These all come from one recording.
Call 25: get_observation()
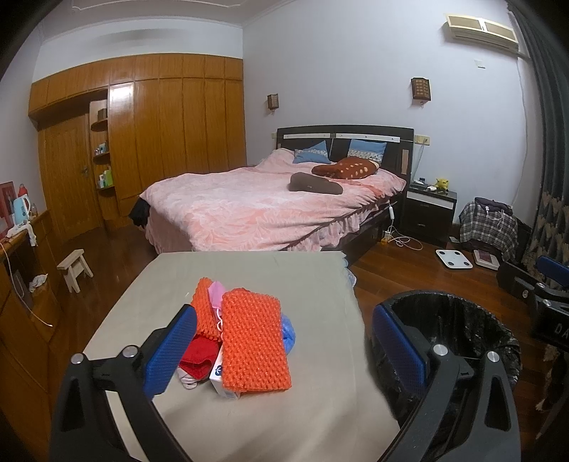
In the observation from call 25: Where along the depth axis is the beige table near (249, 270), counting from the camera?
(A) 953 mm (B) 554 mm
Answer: B
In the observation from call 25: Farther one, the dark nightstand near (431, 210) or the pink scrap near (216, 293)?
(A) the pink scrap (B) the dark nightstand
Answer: B
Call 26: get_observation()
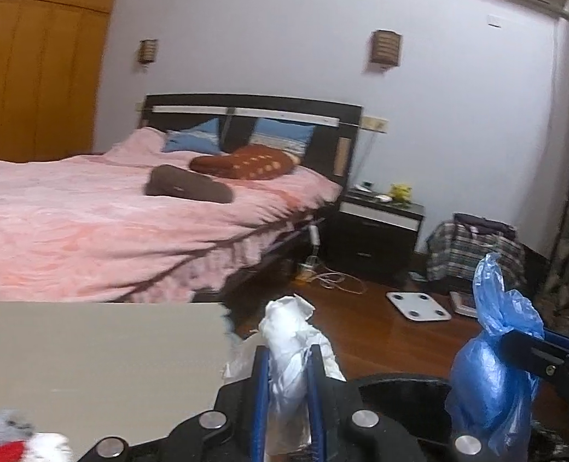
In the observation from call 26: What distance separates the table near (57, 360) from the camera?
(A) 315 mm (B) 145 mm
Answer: A
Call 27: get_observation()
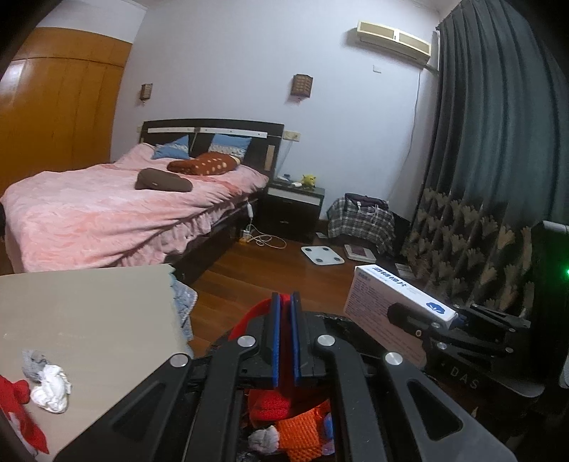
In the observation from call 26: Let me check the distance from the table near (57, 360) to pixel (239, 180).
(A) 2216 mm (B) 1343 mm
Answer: B
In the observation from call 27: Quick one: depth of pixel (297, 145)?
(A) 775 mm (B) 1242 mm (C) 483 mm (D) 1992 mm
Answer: D
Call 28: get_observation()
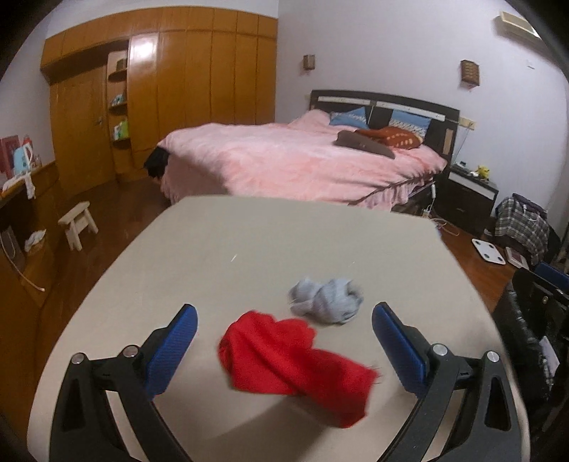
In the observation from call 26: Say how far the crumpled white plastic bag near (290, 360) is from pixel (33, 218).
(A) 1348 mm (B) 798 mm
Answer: B
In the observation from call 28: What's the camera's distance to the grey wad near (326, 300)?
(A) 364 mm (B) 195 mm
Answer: B
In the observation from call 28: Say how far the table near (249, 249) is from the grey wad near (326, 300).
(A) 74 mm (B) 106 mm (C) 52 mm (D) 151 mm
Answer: D
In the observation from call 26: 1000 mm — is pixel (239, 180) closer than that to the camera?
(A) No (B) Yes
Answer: A
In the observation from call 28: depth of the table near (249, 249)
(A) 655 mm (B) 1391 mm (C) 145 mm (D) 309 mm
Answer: D
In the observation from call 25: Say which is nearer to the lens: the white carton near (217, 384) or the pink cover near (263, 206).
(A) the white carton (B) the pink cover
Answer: A
